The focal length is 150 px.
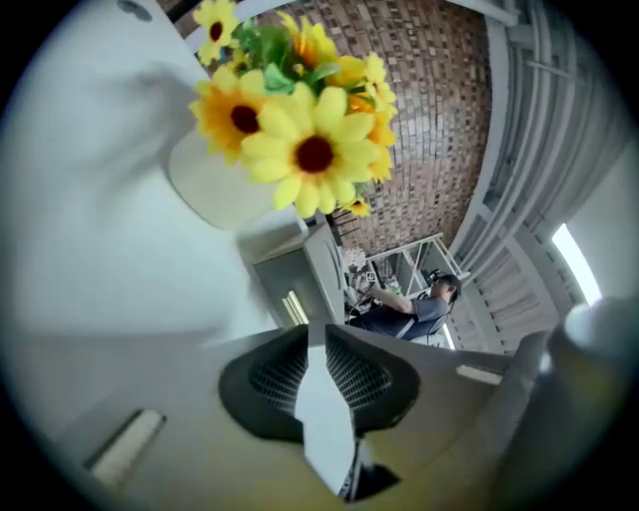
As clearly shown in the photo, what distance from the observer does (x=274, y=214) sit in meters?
0.243

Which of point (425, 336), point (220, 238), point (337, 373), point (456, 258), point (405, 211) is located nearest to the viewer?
point (337, 373)

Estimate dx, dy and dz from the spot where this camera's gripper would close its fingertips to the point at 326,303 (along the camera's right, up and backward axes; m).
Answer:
(-0.001, 0.007, -0.028)

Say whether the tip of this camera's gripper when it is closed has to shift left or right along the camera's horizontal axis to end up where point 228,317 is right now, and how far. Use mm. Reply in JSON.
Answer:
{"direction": "left", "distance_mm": 81}

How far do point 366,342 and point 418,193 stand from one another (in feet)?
4.768

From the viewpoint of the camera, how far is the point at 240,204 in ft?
0.342

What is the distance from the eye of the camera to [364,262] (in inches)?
50.94

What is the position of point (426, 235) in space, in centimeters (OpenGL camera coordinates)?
(129.4, 23.4, -159.0)

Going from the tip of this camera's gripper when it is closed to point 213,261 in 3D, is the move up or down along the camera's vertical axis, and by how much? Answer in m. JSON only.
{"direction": "up", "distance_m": 0.047}

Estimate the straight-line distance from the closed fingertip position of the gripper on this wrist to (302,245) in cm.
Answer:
6.7

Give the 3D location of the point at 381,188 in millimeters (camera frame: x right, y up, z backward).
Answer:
(477, 509, -1054)

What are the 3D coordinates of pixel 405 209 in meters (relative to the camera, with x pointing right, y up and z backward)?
(0.792, 0.417, -1.244)

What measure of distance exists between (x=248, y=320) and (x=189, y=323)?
55mm

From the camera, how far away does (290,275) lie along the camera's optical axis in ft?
0.443

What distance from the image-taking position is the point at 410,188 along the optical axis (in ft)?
3.508

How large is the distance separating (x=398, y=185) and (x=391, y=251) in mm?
853

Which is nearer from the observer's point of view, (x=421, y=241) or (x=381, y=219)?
(x=381, y=219)

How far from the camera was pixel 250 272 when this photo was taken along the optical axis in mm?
146

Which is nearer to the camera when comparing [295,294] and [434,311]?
[295,294]

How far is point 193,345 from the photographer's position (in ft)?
0.229

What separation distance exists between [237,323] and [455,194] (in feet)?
6.108

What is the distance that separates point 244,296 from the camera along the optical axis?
129mm

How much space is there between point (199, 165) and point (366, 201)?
47.72 inches

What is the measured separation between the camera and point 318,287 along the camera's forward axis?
13.4cm

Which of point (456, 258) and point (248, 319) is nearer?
point (248, 319)

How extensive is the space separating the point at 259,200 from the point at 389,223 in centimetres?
147.3

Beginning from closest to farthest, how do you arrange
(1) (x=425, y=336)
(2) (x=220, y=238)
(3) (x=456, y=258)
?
1. (2) (x=220, y=238)
2. (1) (x=425, y=336)
3. (3) (x=456, y=258)
